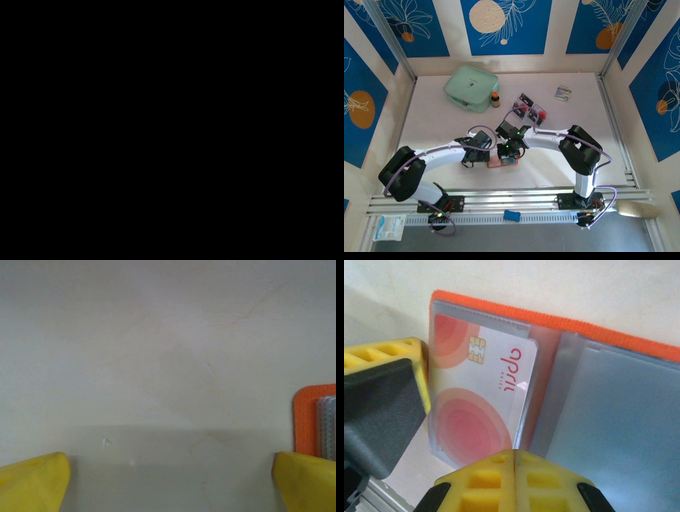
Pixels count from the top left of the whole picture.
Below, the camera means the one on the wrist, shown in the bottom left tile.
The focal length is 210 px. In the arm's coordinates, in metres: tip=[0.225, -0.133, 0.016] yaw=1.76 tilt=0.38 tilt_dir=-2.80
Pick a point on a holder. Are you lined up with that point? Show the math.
Holder: pixel (328, 423)
Where the gripper would land: (171, 459)
Error right in the image ≈ 0.066 m
Error up in the image ≈ 0.019 m
Image right, in the arm's axes = (cos(yaw), sin(yaw)) = (cos(1.76), sin(1.76)) = (-0.188, 0.982)
Image up, in the arm's axes = (-sin(yaw), cos(yaw)) = (-0.982, -0.188)
Move = error right × image right + error up × image up = 0.066 × (-0.188, 0.982) + 0.019 × (-0.982, -0.188) = (-0.031, 0.061) m
Target = tip + move = (0.225, -0.133) + (-0.031, 0.061) = (0.194, -0.072) m
Distance to move = √((-0.031)² + 0.061²) = 0.068 m
Lined up (within 0.02 m)? 0.068 ≥ 0.02, so no
